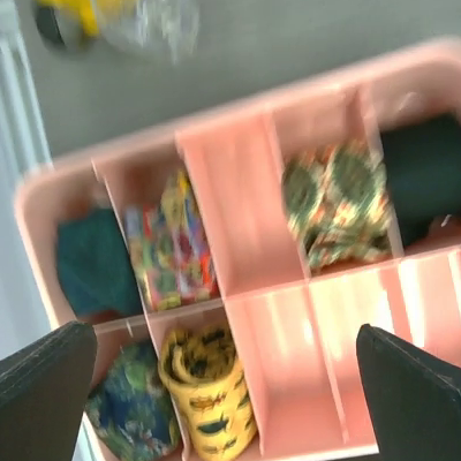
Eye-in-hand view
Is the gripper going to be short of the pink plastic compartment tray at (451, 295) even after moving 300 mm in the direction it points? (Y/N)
N

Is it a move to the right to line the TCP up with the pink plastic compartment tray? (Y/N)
Y

